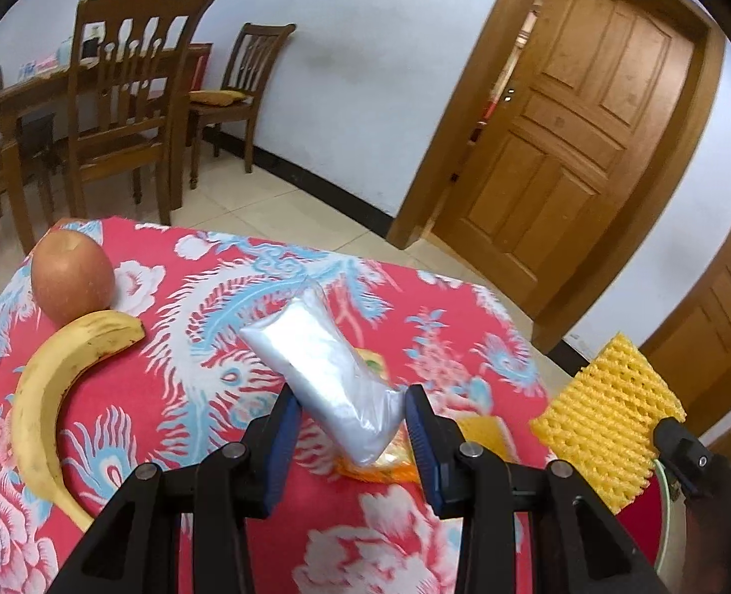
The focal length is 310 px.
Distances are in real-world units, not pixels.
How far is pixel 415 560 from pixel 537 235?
5.041 ft

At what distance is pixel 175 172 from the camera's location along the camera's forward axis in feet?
3.381

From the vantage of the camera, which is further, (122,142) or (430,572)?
(122,142)

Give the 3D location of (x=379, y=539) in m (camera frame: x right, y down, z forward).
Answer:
(0.010, 0.144, 0.142)

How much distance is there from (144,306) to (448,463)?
9.37 inches

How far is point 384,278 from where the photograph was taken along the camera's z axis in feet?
1.082

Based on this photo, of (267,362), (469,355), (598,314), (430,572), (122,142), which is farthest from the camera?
(598,314)

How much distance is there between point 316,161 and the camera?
150.8 centimetres

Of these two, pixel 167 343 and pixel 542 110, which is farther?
pixel 542 110

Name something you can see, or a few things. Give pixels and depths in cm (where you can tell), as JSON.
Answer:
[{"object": "red flowered tablecloth", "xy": [199, 382], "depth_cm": 17.7}, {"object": "banana", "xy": [54, 397]}, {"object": "wooden door", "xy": [569, 131], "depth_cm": 104.9}, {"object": "silvery plastic packet", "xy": [320, 363], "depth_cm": 10.9}, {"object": "apple", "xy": [72, 275]}, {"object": "orange wrapper", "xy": [385, 470], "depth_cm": 16.7}]

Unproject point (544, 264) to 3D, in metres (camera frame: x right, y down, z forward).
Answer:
(0.898, -0.174, 1.359)

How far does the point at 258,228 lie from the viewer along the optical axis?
1270 mm

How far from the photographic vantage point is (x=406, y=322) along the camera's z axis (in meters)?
0.292

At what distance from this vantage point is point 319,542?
13.2 cm

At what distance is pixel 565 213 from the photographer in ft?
3.965

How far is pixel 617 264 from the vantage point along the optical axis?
0.949 metres

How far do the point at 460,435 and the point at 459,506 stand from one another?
0.026m

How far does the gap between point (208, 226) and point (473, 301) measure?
1.183 meters
